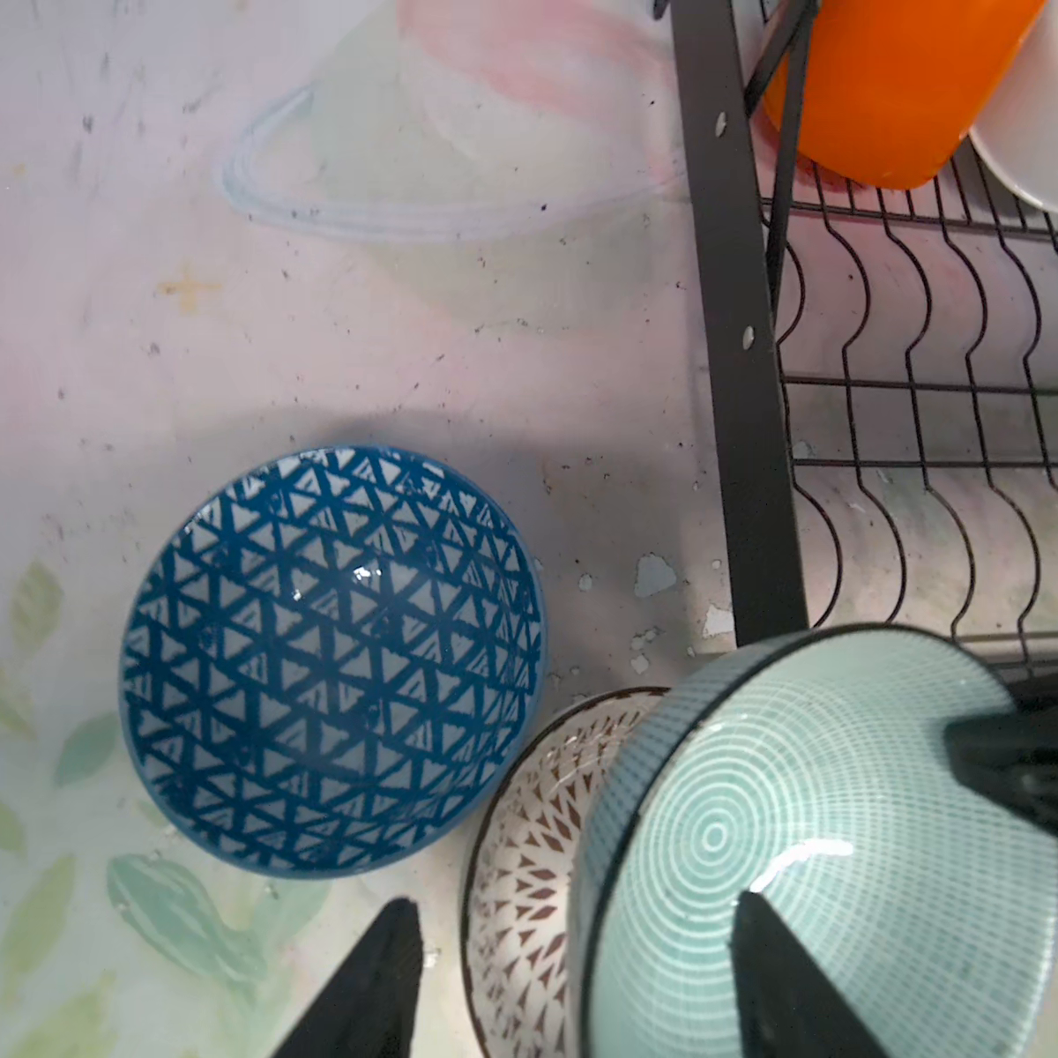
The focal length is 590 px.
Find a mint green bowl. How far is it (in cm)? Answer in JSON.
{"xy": [783, 787], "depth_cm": 14.3}
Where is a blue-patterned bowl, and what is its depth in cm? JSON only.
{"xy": [337, 637], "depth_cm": 21.4}
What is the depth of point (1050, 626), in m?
0.293
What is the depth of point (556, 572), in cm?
25.8
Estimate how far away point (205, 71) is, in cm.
27.2
